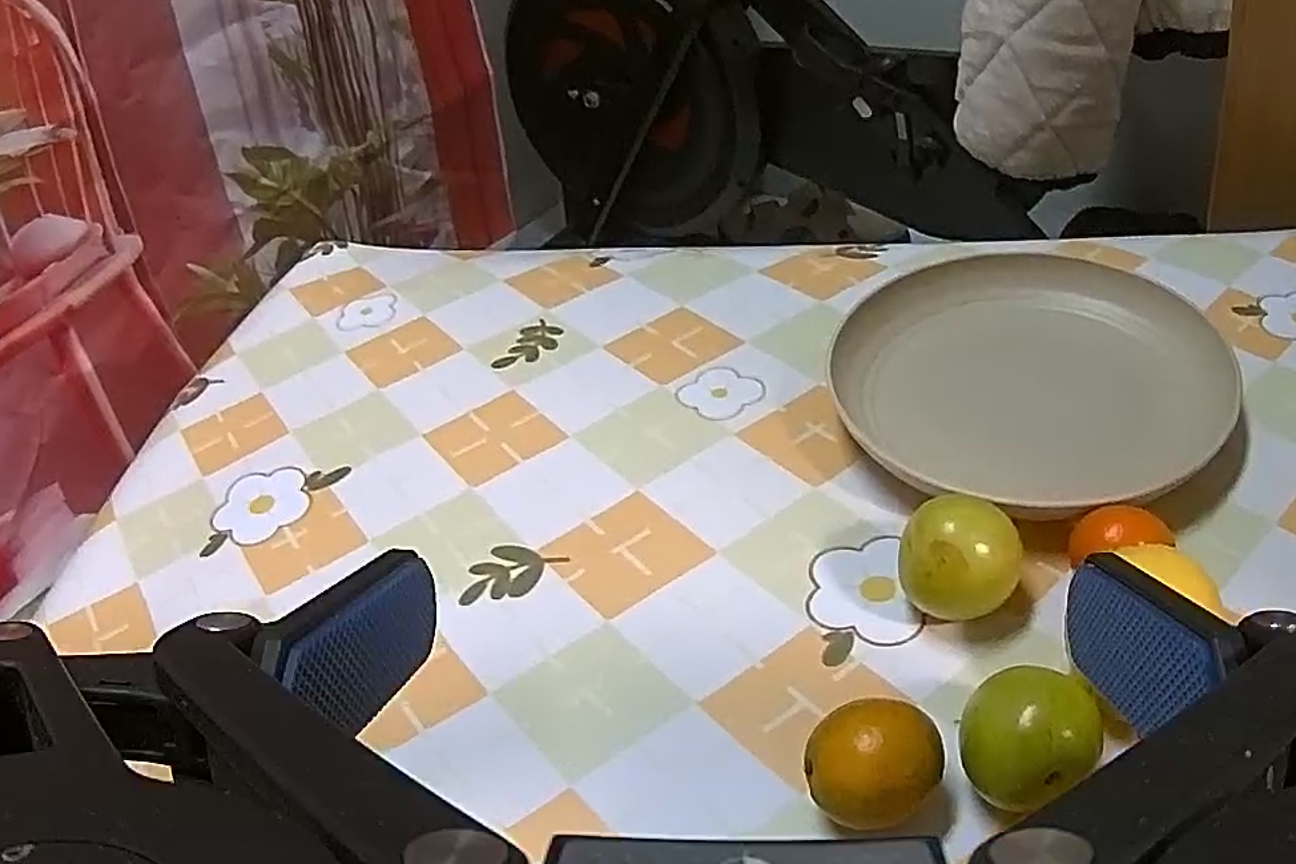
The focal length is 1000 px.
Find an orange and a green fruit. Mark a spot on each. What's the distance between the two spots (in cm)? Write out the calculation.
Orange: pixel (877, 756), depth ≈ 27.6 cm
Green fruit: pixel (958, 558), depth ≈ 34.1 cm
Gap in the image plane ≈ 5.9 cm
Depth gap = 34.1 − 27.6 = 6.5 cm
Straight-line distance = √(gap in the image plane² + depth gap²) = √(5.9² + 6.5²) = 8.8 cm
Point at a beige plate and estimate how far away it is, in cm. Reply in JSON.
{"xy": [1039, 384], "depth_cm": 46.9}
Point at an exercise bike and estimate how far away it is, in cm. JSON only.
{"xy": [655, 101], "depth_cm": 137.5}
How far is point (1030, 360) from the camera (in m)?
0.482
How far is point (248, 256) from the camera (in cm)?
97.5
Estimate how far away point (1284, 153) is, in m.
0.693
